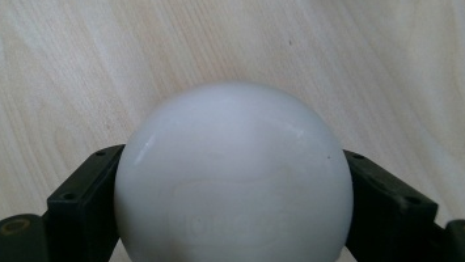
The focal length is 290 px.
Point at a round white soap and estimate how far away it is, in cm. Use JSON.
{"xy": [233, 189], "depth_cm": 6.6}
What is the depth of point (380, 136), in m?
0.13
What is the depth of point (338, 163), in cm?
6.9
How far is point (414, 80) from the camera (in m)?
0.13
